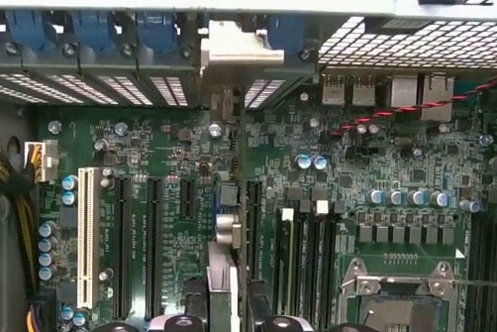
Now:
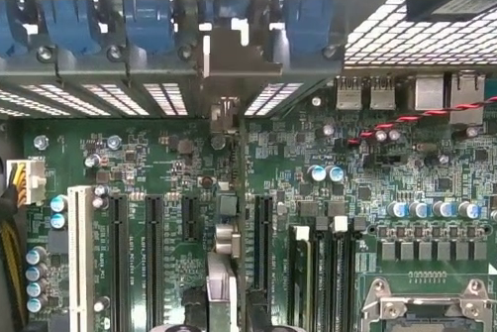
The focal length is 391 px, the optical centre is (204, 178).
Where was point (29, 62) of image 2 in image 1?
[56, 56]
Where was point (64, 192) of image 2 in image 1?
[75, 172]
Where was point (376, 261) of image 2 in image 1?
[355, 242]
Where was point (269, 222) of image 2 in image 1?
[259, 204]
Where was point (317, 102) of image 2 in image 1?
[304, 97]
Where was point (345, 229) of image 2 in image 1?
[326, 212]
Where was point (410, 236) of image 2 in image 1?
[386, 221]
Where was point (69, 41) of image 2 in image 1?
[91, 40]
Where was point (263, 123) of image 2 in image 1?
[256, 115]
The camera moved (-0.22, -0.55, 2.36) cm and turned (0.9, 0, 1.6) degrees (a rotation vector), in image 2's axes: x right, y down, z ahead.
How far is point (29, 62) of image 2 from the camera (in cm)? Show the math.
Match in image 1: (56, 56)
Lens distortion: small
Corrected for the turn = (56, 56) rotated by (-0.9, 0, -1.6) degrees = (53, 67)
Disparity in x = 53 - 29 = 24 px
Pixels from centre = 53 - 204 = -151 px
Depth = (focal length × move right - pixels from centre × move ahead) / disparity = (391 × (-0.22) - (-151) × 2.36) / 24 = (-86.02 - (-356.36)) / 24 = 270.34 / 24 = 11.3 cm
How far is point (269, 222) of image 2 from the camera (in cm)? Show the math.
Match in image 1: (259, 204)
Lens distortion: small
Corrected for the turn = (259, 204) rotated by (-0.9, 0, -1.6) degrees = (260, 209)
Disparity in y = 209 - 222 = -13 px
Pixels from centre = 209 - 178 = 31 px
Depth = (focal length × move down - pixels from centre × move ahead) / disparity = (391 × (-0.55) - 31 × 2.36) / (-13) = (-215.05 - 73.16) / (-13) = -288.21 / (-13) = 22.2 cm
